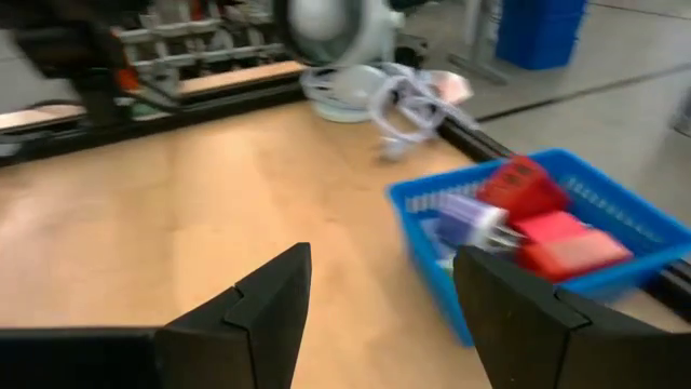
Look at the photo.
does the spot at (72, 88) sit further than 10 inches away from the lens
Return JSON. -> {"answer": true}
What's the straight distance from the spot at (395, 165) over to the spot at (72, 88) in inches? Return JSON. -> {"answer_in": 15.1}
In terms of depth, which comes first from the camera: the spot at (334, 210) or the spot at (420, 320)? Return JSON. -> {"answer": "spot at (420, 320)"}
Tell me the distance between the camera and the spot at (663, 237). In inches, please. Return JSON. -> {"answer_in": 8.2}
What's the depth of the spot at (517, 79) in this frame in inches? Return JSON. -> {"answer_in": 104.0}
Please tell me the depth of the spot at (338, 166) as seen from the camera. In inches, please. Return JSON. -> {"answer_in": 14.7}
